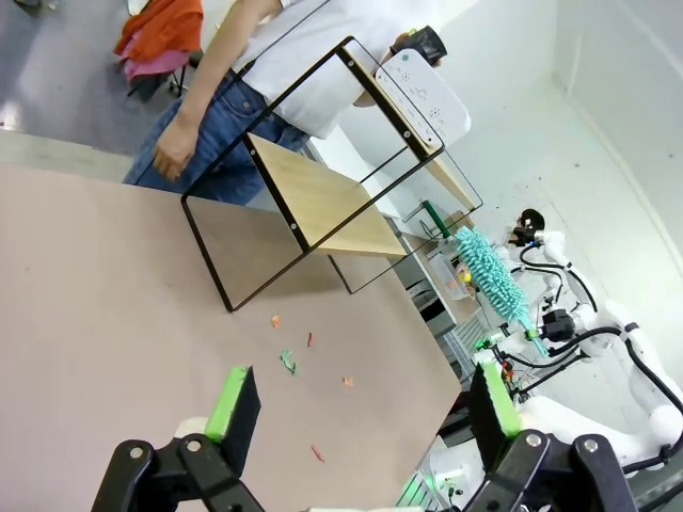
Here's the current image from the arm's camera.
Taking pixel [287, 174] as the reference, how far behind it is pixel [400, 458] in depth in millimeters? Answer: ~117 millimetres
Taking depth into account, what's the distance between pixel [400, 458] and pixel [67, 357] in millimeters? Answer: ~580 millimetres
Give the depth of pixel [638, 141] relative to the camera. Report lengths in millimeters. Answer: ~2209 millimetres
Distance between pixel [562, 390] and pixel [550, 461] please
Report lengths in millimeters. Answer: ~3359 millimetres
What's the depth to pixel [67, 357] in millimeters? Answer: ~304 millimetres
